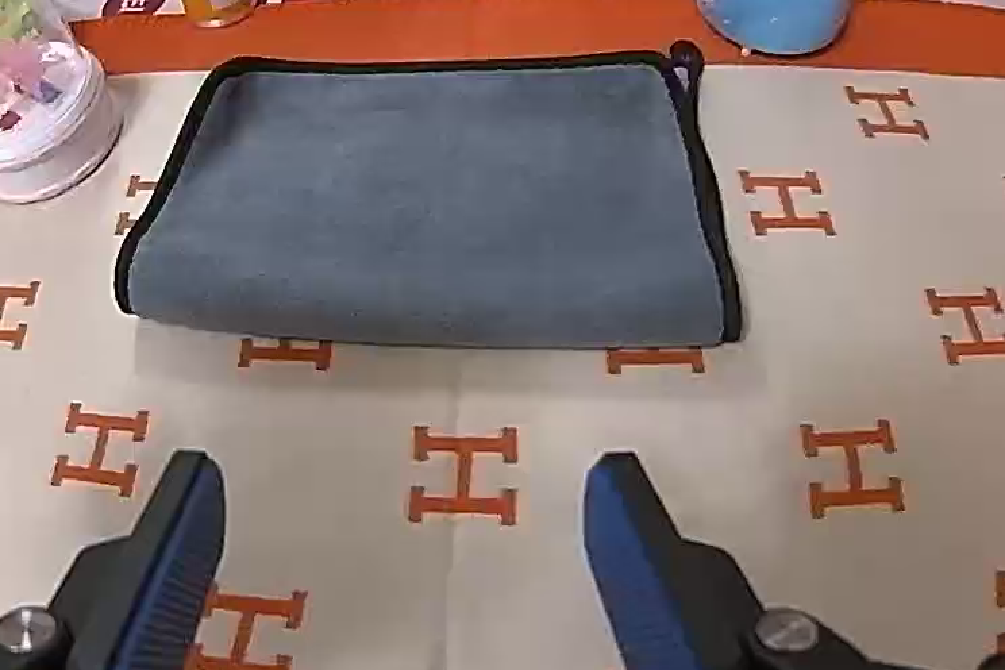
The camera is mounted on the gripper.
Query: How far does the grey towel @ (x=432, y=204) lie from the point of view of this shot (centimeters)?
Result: 42.2 cm.
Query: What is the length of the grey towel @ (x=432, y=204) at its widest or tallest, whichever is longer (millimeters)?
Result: 300 mm.
